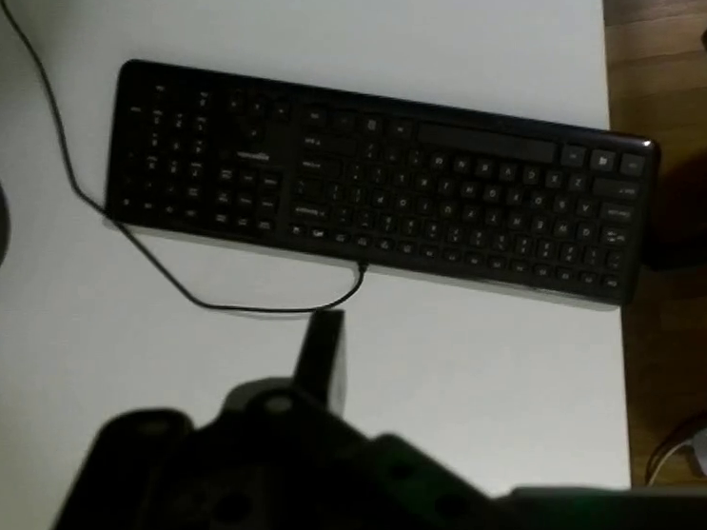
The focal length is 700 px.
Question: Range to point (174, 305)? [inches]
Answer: Roughly 25.6 inches.

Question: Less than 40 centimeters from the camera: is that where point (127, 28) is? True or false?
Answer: false

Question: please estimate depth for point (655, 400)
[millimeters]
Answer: 1347 millimeters from the camera.

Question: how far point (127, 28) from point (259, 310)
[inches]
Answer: About 10.4 inches.

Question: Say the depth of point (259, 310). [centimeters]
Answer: 63.7 centimeters or so.

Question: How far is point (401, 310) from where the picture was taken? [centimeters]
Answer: That's 61.7 centimeters.

